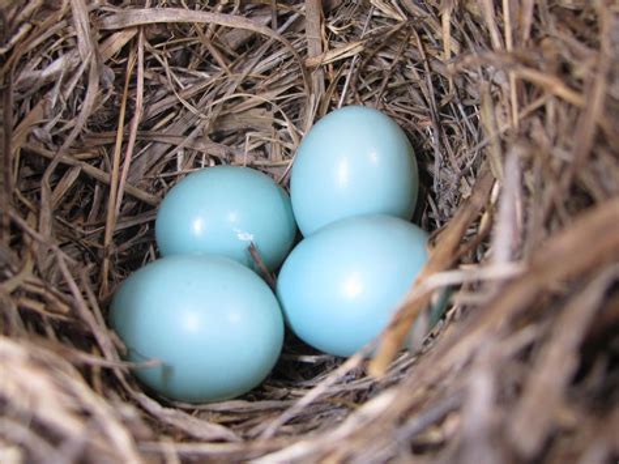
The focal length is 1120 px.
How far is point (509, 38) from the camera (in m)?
0.13
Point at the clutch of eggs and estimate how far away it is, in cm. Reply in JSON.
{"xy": [314, 281], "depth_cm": 13.6}
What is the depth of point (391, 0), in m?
0.15
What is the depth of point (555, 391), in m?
0.10
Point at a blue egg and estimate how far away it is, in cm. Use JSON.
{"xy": [199, 327], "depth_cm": 13.0}
